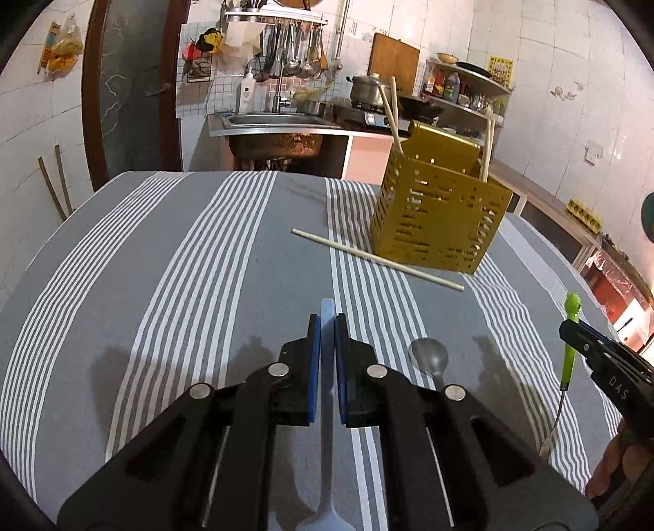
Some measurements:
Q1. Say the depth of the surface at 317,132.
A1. 97.3 centimeters.

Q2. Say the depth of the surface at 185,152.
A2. 125.2 centimeters.

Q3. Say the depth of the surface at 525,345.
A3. 21.6 centimeters.

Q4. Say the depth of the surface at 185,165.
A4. 130.4 centimeters.

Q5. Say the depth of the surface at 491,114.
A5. 142.4 centimeters.

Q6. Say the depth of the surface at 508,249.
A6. 38.3 centimeters.

